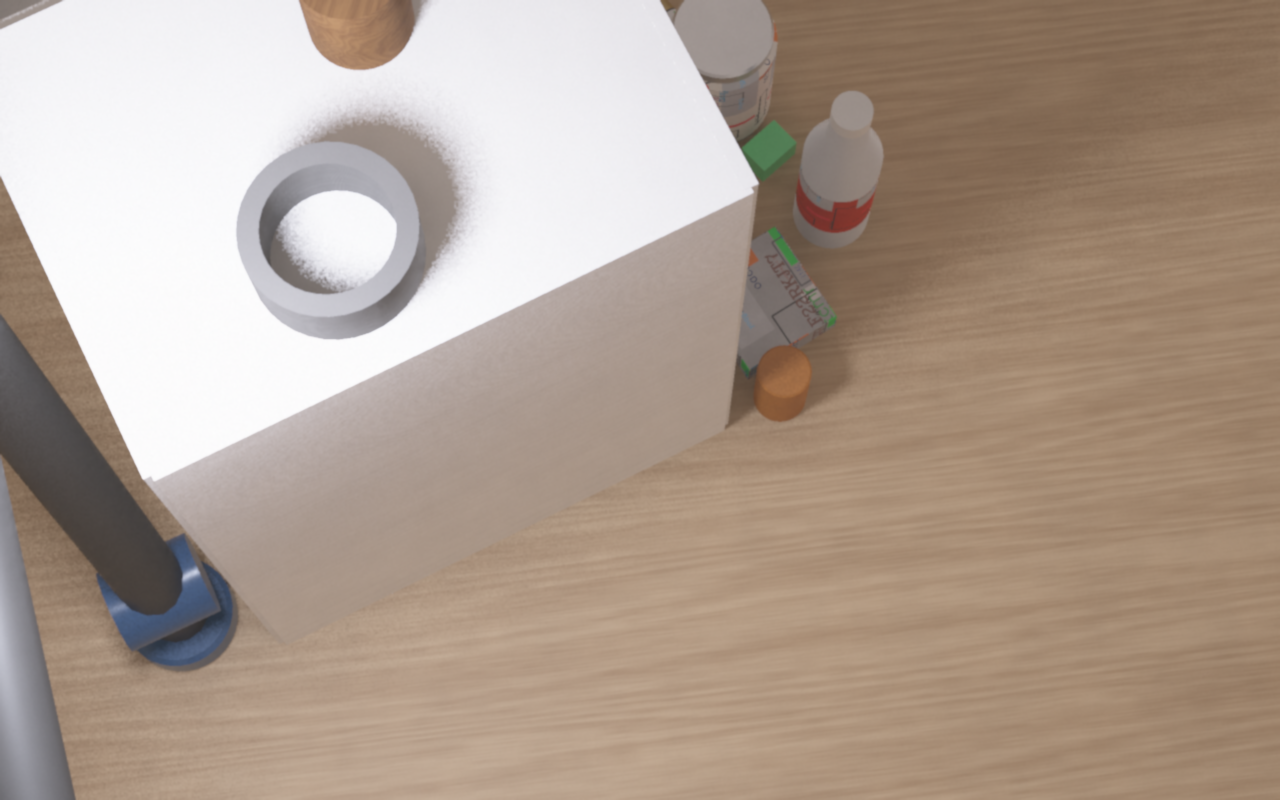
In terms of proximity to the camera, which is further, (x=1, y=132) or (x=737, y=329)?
(x=737, y=329)

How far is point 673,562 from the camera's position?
2076 millimetres

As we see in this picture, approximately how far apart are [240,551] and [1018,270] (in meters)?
0.71

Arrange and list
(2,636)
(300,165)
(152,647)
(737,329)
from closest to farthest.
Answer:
(2,636)
(300,165)
(737,329)
(152,647)

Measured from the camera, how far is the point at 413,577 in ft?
6.74

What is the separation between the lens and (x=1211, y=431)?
210.1 centimetres

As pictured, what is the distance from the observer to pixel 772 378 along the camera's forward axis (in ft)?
6.66

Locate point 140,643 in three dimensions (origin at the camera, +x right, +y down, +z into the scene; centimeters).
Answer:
(-36.0, 17.5, 194.1)

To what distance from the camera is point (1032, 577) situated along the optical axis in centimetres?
207.2

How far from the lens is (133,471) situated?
2.09 meters

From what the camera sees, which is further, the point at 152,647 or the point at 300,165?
the point at 152,647

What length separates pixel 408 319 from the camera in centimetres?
152.4

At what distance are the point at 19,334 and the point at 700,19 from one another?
0.59 meters

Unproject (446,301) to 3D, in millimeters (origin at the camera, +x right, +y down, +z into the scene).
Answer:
(-110, -56, 1526)

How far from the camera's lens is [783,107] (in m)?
2.17

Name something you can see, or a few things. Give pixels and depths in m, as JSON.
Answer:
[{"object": "box", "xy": [778, 303], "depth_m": 2.096}, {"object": "block", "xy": [769, 150], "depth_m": 2.130}]

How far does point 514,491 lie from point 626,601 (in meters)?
0.17

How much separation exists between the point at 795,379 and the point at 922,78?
11.95 inches
